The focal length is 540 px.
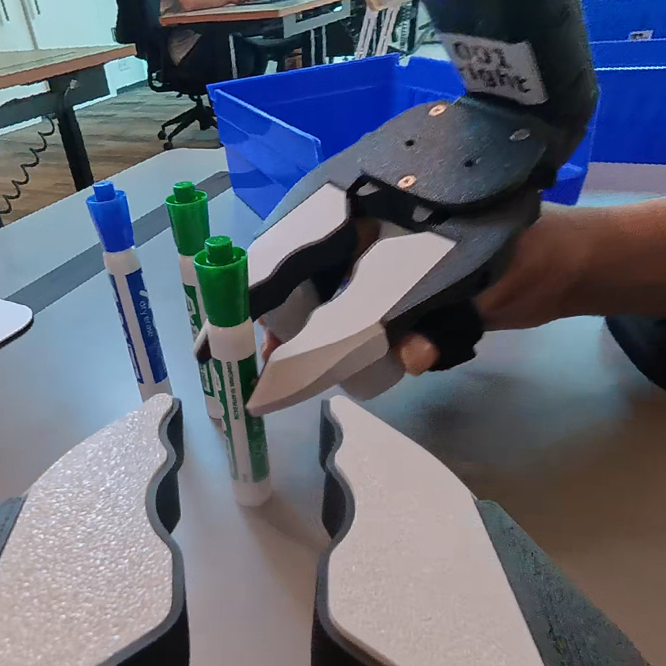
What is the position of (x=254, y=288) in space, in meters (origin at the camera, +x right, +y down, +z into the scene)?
(-0.034, -0.014, 0.223)

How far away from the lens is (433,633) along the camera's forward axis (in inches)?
2.63

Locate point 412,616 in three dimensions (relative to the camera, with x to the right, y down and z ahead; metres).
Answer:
(0.010, 0.039, 0.069)

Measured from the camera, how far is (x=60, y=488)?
0.09 metres

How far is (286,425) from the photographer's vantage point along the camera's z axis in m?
0.29

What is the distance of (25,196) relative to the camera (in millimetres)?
3277

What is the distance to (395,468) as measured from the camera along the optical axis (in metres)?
0.10

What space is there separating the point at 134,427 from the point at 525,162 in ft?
0.57

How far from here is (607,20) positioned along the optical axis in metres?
1.41

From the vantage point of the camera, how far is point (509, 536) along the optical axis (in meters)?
0.09

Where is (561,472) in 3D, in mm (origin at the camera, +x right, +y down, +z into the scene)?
(102, 69, 260)

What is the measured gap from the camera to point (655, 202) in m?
0.30

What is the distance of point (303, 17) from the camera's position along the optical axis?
11.857 feet
